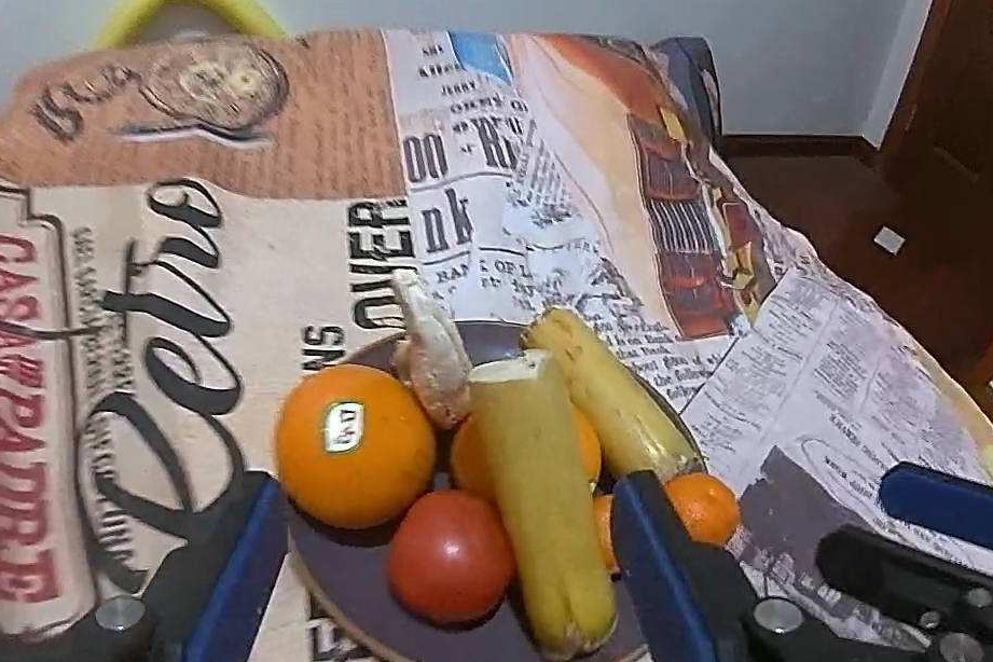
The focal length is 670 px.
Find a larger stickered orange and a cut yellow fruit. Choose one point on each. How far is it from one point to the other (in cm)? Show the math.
Larger stickered orange: at (357, 449), depth ≈ 24.0 cm
Cut yellow fruit: at (525, 415), depth ≈ 21.7 cm
Gap across the image ≈ 6.1 cm
Depth gap = 24.0 - 21.7 = 2.3 cm
Distance = sqrt(gap across the image^2 + depth gap^2) = sqrt(6.1^2 + 2.3^2) = 6.5 cm
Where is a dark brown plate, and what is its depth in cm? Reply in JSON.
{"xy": [490, 658], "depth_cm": 22.6}
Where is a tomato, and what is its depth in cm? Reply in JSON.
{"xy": [447, 565], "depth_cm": 22.4}
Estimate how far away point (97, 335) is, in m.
0.334
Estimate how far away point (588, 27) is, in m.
1.423
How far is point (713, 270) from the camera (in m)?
0.436
